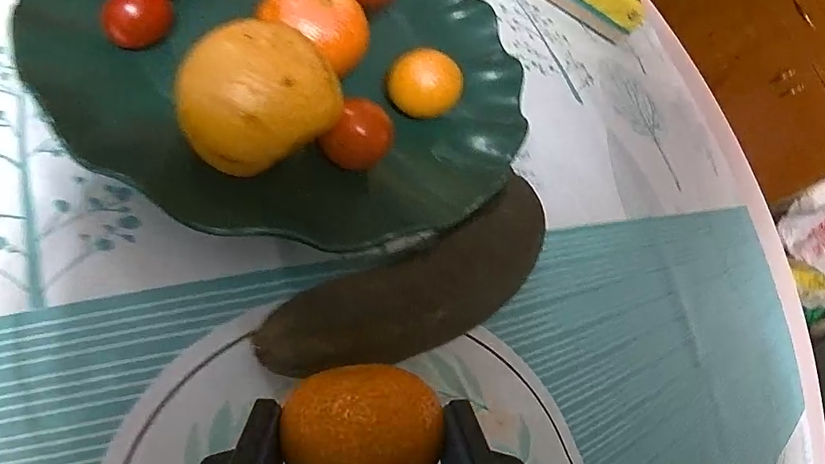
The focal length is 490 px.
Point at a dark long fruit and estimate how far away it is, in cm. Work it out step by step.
Location: (413, 299)
Endpoints: (385, 256), (435, 348)
Size in the image = sqrt((435 - 385)^2 + (348 - 256)^2) = 105 px
Real size: about 3.4 cm
Depth = focal length * real size / size in the image = 490 * 3.4 / 105 = 15.9 cm
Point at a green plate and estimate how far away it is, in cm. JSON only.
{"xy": [77, 123], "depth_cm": 13.5}
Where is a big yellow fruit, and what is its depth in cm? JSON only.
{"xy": [257, 104], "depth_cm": 13.6}
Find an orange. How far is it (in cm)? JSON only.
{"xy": [361, 444], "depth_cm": 10.1}
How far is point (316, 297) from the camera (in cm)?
15.0
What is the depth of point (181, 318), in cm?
15.3
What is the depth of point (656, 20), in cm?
47.7
